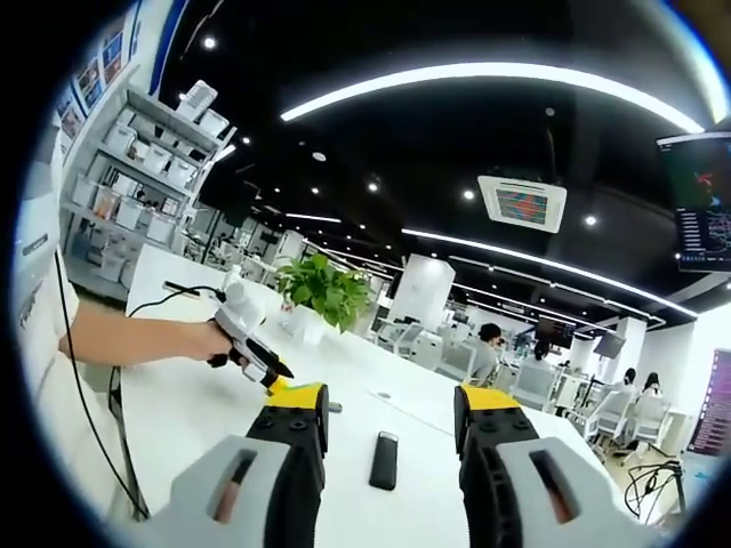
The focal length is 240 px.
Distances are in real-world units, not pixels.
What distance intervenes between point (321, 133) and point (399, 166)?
1.26 meters

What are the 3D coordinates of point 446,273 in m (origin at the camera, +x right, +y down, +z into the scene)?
(1.312, -0.155, 5.153)

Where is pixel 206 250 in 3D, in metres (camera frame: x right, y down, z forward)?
(-1.895, -0.316, 2.000)

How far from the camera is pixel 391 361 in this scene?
1070mm

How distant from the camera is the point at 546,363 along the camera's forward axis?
7.354ft

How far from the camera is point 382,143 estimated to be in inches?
111.89

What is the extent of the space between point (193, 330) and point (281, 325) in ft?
2.25

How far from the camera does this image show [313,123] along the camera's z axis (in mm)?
2749

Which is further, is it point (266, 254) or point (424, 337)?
point (266, 254)

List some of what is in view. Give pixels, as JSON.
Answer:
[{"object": "cable", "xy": [85, 405]}]

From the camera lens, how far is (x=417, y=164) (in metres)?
3.05

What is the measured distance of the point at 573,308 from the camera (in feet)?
15.71

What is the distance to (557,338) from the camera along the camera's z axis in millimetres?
2627

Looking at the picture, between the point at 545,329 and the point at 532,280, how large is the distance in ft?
8.38

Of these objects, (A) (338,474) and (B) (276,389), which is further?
(B) (276,389)

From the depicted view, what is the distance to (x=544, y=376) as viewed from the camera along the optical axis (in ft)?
6.75

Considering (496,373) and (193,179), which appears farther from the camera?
(496,373)

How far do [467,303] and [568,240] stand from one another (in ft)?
9.04
